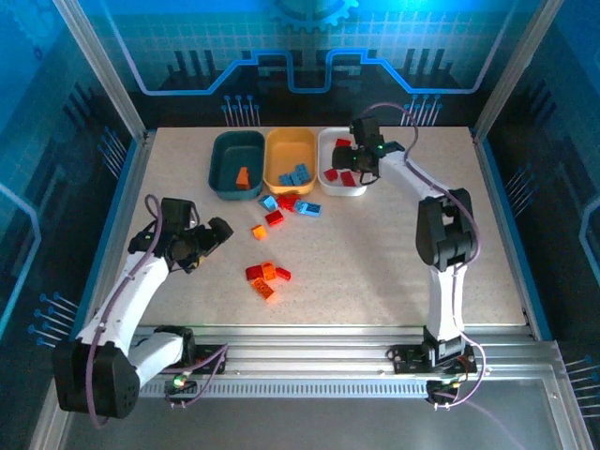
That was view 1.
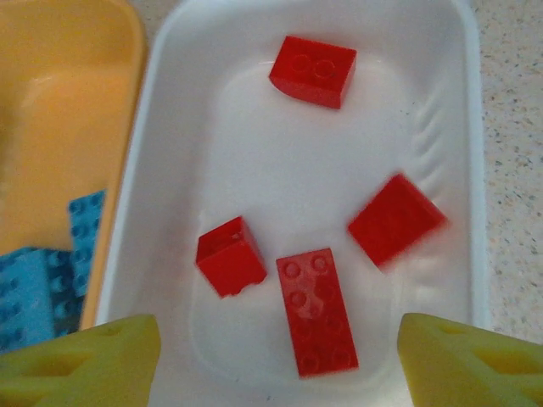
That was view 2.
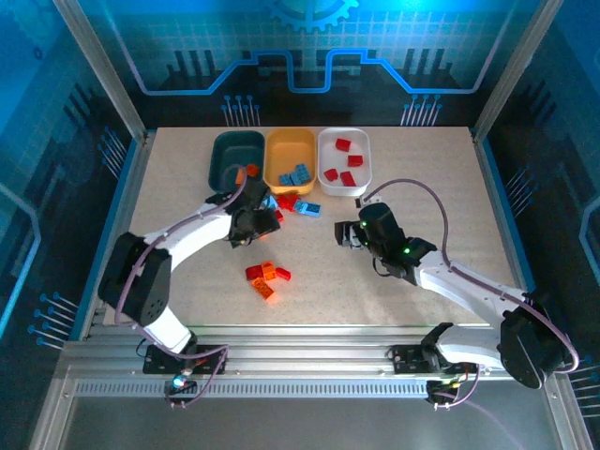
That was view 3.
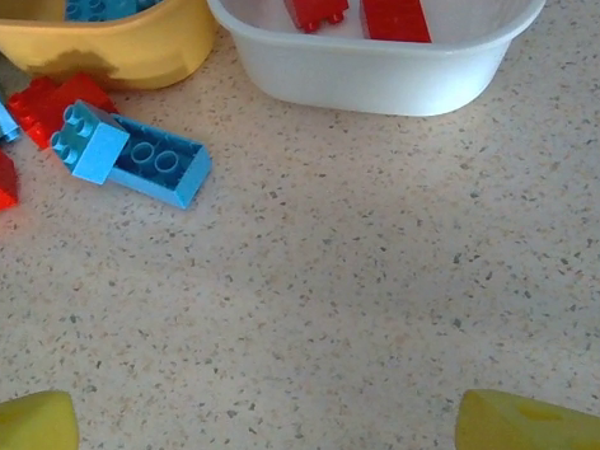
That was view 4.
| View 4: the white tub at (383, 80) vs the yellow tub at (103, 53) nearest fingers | the white tub |
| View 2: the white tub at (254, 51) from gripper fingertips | 188 mm |
